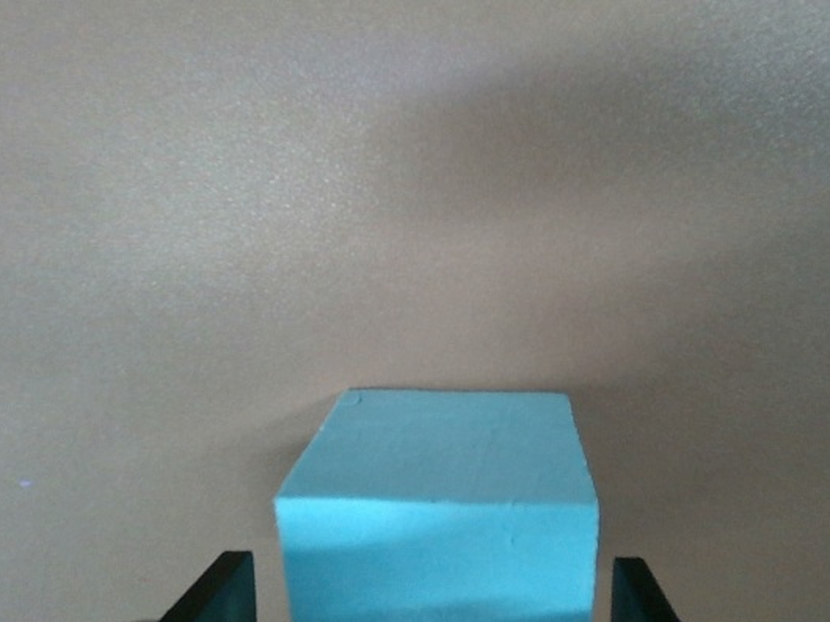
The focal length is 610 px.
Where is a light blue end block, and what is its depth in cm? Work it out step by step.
Pixel: (438, 509)
Edge pixels: (284, 559), (593, 559)
Size in the image = 593 - 284 = 309 px
Real size ≈ 6.0 cm
Depth = focal length * real size / size in the image = 610 * 6.0 / 309 = 11.8 cm
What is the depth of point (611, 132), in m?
0.15
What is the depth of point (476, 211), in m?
0.15
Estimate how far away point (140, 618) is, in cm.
19.5
